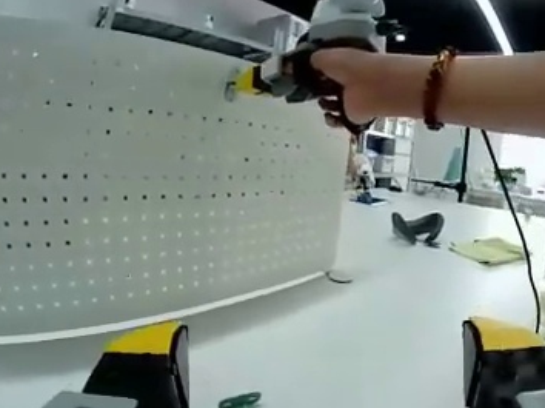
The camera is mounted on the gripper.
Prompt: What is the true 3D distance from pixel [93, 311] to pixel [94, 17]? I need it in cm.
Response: Best guess: 269.9cm.

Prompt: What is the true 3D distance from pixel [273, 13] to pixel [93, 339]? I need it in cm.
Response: Best guess: 376.8cm.

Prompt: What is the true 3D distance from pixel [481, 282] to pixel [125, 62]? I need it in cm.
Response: Best guess: 77.5cm.

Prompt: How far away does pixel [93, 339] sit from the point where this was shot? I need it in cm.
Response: Somewhere near 35.0cm.

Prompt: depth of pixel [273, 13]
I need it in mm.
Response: Maybe 3288mm.

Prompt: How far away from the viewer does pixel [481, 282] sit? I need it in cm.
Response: The depth is 60.6cm.

